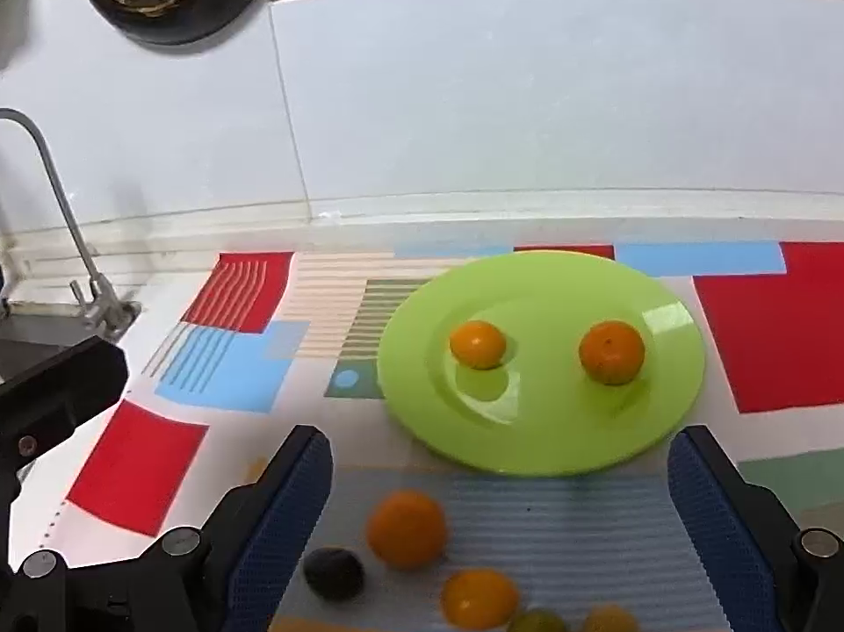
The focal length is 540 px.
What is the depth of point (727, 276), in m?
0.431
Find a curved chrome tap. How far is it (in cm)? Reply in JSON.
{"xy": [104, 311], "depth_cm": 43.0}
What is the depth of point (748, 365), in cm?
35.1
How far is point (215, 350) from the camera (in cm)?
39.3
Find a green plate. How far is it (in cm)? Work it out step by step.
Position in the image: (533, 414)
Endpoints: (377, 363), (703, 363)
Apparent size = 703 - 377 = 326 px
Actual size ≈ 21.5 cm
Distance = focal length * actual size / apparent size = 540 * 21.5 / 326 = 35.6 cm
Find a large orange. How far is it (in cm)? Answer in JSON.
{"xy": [406, 529], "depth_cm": 23.4}
